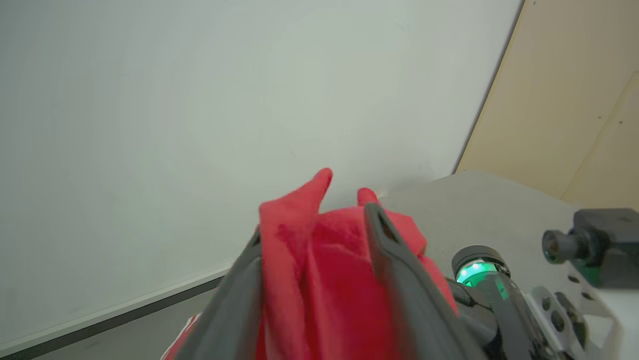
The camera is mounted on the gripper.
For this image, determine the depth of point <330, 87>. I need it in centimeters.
71.3 centimeters
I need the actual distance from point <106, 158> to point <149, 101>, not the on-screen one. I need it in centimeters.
13.4 centimeters
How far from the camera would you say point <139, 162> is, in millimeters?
483 millimeters
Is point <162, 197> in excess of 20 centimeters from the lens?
Yes
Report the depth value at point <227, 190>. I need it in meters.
0.640 meters
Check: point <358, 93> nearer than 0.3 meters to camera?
No
